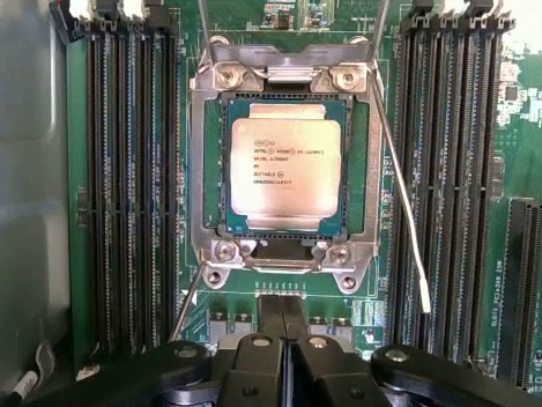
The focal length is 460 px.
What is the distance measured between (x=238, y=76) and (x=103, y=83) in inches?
2.20

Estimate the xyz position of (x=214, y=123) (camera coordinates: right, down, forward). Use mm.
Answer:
(-23, -33, 183)

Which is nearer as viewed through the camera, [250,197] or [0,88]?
[0,88]

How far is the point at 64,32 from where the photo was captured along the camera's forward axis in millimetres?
169

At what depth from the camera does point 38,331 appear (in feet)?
0.596

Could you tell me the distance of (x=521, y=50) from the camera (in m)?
0.180

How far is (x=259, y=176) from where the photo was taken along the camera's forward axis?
17.9cm

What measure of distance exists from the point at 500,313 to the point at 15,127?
0.203 metres

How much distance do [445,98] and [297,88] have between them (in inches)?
2.28

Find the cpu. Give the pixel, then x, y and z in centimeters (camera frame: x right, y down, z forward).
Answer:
(277, 168), at (0.3, -1.4, 17.9)

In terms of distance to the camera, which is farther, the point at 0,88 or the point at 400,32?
the point at 400,32

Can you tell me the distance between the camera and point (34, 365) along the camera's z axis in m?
0.179

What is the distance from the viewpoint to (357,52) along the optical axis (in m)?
0.177

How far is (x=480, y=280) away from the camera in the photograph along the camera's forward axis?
192 mm

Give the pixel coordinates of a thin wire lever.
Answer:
[410, 219]

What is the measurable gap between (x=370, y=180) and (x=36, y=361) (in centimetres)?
15.0

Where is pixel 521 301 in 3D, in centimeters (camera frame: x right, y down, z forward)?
(10.0, 3.9, 18.9)

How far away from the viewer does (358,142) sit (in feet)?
0.595

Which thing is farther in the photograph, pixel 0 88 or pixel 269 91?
pixel 269 91
